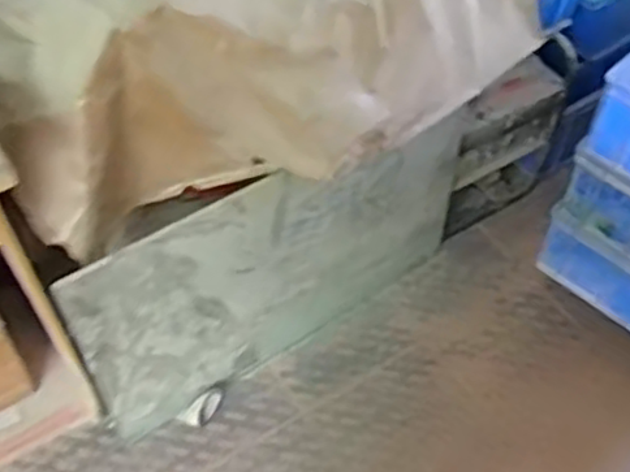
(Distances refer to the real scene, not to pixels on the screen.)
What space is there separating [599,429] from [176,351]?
84.0 cm

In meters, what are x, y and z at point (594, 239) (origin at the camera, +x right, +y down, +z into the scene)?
(0.518, 0.007, 1.426)

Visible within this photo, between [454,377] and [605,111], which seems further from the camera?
[454,377]

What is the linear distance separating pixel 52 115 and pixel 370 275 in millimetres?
735

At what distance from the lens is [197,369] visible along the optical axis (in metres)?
1.462

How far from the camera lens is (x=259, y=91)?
118.8 cm

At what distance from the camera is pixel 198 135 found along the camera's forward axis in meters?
1.252

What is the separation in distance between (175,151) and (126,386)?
40.9cm

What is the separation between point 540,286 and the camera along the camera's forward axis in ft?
5.612

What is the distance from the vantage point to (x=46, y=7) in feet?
3.716

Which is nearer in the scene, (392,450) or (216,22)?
(216,22)

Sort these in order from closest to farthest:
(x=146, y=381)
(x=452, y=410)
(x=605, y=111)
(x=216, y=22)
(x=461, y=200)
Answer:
1. (x=216, y=22)
2. (x=605, y=111)
3. (x=146, y=381)
4. (x=452, y=410)
5. (x=461, y=200)

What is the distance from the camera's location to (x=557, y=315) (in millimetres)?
1679

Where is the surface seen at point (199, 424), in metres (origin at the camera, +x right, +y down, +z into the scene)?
(-0.215, 0.357, 1.512)

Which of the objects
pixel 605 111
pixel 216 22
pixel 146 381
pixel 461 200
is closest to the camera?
pixel 216 22

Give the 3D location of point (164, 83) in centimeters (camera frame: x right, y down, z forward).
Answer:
(-21.1, -21.6, 116.5)

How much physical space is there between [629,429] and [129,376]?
0.972m

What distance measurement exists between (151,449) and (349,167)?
2.172ft

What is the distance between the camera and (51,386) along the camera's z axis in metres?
1.462

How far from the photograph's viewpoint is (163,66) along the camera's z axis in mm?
1141

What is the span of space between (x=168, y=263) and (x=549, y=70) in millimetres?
903

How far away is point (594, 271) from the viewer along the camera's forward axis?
147.8 cm
